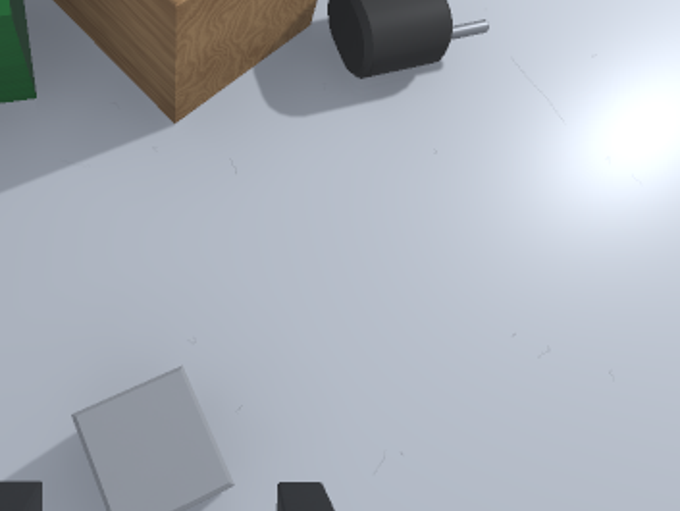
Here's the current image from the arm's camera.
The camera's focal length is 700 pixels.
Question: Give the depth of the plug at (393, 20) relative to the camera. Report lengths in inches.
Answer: 8.6

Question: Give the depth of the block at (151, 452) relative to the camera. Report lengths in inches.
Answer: 6.2

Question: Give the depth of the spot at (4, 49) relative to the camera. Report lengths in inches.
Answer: 7.3

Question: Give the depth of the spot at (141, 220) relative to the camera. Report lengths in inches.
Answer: 8.0

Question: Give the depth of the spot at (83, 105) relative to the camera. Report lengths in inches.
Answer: 8.4

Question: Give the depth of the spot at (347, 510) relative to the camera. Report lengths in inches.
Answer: 7.4

